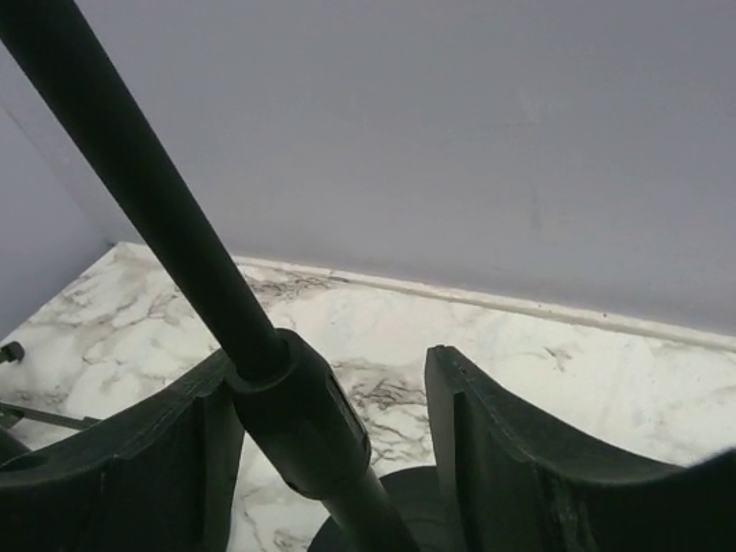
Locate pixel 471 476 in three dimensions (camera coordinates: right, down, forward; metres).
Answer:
(0.018, 0.035, 0.095)

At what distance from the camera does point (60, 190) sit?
57.8 centimetres

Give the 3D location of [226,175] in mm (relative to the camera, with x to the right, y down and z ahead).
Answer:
(-107, -76, 411)

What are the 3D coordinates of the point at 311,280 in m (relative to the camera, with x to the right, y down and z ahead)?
(-0.042, 0.003, 0.405)

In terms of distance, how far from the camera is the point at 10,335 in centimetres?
50.6

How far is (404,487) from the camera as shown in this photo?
22.5cm

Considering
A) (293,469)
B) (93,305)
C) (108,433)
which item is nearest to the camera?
(108,433)

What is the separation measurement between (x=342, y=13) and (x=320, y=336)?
0.622ft

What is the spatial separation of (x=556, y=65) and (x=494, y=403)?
173 mm

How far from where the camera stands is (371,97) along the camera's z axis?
286 mm

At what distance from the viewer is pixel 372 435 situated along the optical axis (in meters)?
0.28

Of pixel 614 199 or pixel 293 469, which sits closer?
pixel 293 469

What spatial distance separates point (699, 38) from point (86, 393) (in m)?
0.42

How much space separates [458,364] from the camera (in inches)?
4.84

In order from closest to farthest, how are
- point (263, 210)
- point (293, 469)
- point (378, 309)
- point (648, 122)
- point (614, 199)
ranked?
point (293, 469) < point (648, 122) < point (614, 199) < point (378, 309) < point (263, 210)

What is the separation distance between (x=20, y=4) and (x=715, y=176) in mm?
236

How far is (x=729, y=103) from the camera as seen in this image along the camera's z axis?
198 millimetres

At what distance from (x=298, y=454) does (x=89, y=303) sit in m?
0.46

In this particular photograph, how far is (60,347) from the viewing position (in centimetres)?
45.5

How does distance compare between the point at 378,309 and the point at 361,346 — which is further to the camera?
the point at 378,309

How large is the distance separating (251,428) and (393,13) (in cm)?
20.3

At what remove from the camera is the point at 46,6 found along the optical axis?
0.218 ft

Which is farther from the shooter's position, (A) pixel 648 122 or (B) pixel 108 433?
(A) pixel 648 122
